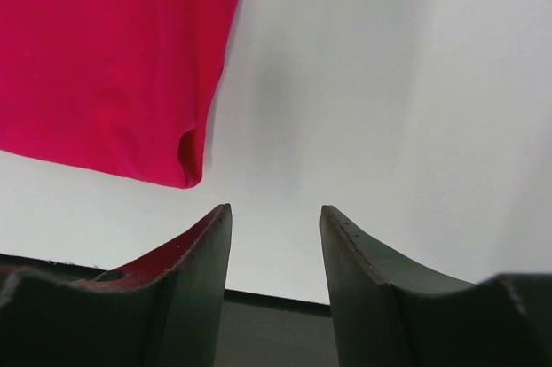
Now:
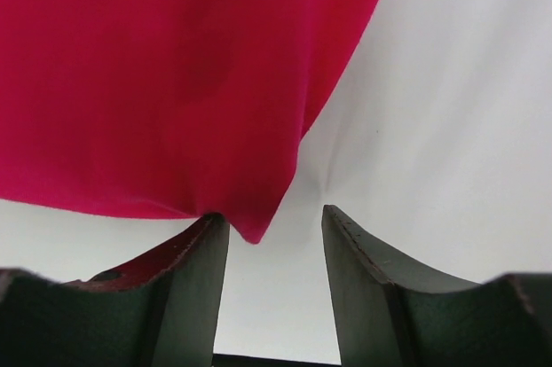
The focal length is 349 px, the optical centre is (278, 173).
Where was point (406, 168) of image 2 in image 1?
[290, 135]
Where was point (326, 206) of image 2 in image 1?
on the gripper
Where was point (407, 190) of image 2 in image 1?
[296, 150]
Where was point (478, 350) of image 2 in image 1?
on the gripper
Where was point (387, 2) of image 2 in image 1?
[245, 32]
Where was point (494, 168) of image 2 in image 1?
[357, 129]
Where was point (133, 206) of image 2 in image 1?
[122, 170]
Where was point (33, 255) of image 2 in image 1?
[79, 210]
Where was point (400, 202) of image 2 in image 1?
[293, 160]
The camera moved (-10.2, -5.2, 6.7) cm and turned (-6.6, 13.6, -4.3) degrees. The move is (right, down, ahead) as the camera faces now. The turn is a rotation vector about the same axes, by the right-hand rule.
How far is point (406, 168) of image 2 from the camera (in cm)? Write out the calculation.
In image 1: (290, 135)
Lens distortion: small
Without the rotation = (290, 135) rotated by (6.6, -13.6, 4.3) degrees = (210, 90)
Disparity in x = 210 - 406 = -196 px
Pixels from centre = 210 - 278 = -68 px
Depth = (focal length * move right - pixels from centre * move ahead) / disparity = (349 * (-10.2) - (-68) * 6.7) / (-196) = (-3559.8 - (-455.6)) / (-196) = -3104.2 / (-196) = 15.8 cm
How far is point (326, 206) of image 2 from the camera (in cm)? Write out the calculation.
In image 1: it moves with the camera, so can't triangulate
Estimated depth ≈ 14.7 cm
